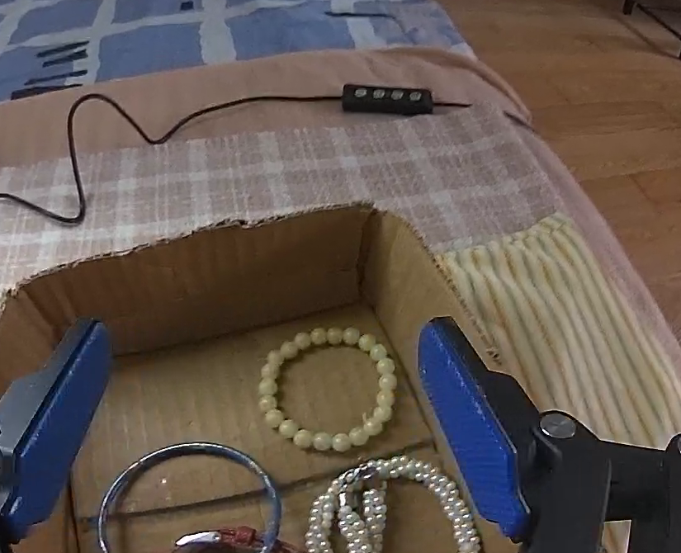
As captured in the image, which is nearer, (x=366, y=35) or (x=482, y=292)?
(x=482, y=292)

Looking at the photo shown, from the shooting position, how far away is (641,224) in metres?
0.775

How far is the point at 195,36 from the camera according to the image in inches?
18.56

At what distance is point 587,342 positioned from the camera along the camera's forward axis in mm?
239

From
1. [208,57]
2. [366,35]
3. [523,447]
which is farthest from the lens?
[366,35]

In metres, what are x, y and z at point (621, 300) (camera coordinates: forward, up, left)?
(0.254, -0.019, -0.158)

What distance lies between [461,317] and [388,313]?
5.3cm

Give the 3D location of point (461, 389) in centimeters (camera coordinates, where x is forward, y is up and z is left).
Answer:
(9.7, -2.3, -2.4)

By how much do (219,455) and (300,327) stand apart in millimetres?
72

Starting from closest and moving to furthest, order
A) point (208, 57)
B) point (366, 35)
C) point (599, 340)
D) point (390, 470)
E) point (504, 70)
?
1. point (390, 470)
2. point (599, 340)
3. point (208, 57)
4. point (366, 35)
5. point (504, 70)

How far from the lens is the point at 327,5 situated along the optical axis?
1.726 ft

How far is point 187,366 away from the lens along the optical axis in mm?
224

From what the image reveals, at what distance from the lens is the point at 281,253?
21.5 centimetres

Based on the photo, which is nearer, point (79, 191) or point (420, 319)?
point (420, 319)

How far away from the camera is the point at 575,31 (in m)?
1.227

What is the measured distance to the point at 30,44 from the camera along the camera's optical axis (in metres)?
0.473

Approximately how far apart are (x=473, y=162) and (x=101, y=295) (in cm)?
24.5

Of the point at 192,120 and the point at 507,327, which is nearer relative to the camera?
the point at 507,327

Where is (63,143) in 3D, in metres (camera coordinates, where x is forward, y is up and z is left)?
(0.329, 0.095, 0.206)

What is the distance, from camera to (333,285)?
237 mm

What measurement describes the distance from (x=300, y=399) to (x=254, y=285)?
5.4 cm

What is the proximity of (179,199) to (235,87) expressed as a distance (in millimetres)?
133

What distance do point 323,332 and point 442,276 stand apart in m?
0.067
